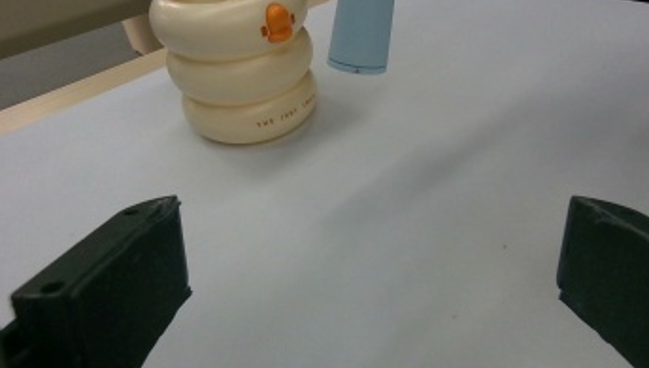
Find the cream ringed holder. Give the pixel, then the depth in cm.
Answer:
(234,50), 25.1 cm

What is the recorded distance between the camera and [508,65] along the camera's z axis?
361 millimetres

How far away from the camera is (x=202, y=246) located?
0.788ft

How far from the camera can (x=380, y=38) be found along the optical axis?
0.649 ft

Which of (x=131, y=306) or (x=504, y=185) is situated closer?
(x=131, y=306)

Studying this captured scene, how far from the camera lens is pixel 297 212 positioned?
254 millimetres

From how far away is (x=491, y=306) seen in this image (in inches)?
7.67

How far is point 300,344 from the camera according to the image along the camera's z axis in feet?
0.627

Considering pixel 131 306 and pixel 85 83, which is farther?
pixel 85 83

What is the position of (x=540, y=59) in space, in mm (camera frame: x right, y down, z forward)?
(196, -113, 363)

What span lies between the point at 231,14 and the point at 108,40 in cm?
181.5

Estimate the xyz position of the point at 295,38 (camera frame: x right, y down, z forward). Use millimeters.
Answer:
(-19, -97, 275)

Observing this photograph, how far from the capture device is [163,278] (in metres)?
0.081

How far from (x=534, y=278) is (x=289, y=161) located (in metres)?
0.170

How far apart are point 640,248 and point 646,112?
0.966 feet

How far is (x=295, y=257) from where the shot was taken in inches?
8.98

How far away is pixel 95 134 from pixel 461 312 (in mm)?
306

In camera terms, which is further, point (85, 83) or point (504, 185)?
point (85, 83)
